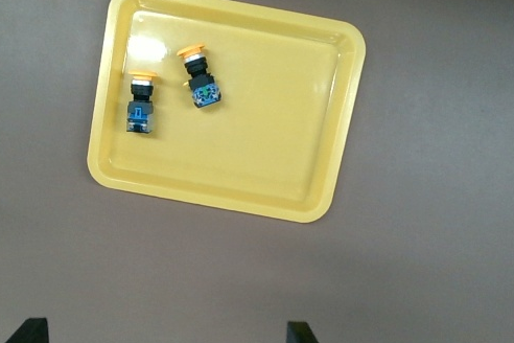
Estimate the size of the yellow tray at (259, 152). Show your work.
True size ≈ 33.3 cm
Edge pixels: (98, 81), (348, 126)
Size in pixels = √((348 − 98)² + (126 − 81)²) = 254 px
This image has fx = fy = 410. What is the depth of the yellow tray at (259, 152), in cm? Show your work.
Distance from the camera = focal length × true size ÷ size in pixels = 410 × 33.3 ÷ 254 = 53.8 cm
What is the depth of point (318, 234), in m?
0.575
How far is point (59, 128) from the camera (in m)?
0.566
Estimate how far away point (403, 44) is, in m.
0.535
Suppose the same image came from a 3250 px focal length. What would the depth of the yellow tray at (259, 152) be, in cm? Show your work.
Distance from the camera = focal length × true size ÷ size in pixels = 3250 × 33.3 ÷ 254 = 426.1 cm
